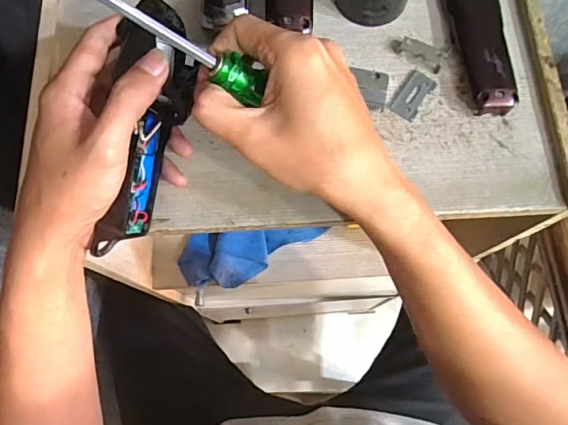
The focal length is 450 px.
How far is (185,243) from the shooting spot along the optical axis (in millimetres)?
595

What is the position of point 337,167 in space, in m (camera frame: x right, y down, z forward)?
(0.029, -0.025, 0.249)

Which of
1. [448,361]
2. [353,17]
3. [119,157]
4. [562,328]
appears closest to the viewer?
[119,157]

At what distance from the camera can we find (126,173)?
28.1cm

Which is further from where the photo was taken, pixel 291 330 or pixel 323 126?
pixel 291 330

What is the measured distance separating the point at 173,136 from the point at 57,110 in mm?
78

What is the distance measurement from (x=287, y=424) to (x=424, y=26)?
46.9 centimetres

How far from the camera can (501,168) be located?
1.080 ft

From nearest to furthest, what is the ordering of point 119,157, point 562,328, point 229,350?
point 119,157
point 562,328
point 229,350

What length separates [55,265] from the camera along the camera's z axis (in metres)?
0.282

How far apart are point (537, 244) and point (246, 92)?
0.789m

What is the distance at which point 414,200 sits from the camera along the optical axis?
0.869 ft

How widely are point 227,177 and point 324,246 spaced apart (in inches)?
10.82

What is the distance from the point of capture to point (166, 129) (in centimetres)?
32.2

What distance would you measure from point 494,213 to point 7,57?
0.380 metres

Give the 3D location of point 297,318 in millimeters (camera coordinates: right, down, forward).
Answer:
(36, 275, 1177)

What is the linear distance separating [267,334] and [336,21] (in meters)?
0.933

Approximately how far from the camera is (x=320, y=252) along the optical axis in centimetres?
58.6

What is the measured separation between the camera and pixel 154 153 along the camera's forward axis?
313 mm

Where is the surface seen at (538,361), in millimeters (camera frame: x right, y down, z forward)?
(169, 98, 300)

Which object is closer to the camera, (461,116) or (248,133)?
(248,133)

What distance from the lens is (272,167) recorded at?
0.257 meters

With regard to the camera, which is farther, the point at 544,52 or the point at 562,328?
the point at 562,328
